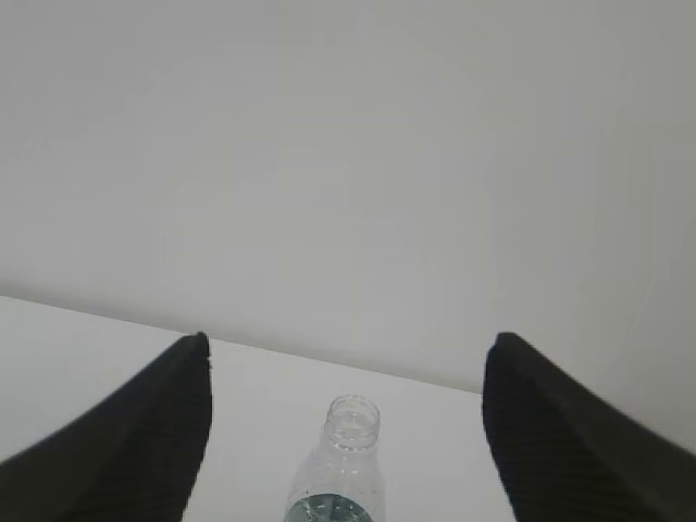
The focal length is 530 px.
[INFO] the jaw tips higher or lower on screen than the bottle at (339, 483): higher
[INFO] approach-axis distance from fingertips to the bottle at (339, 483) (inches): 4
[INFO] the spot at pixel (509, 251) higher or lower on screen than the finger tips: higher
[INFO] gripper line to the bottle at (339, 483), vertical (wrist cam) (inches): 6 down
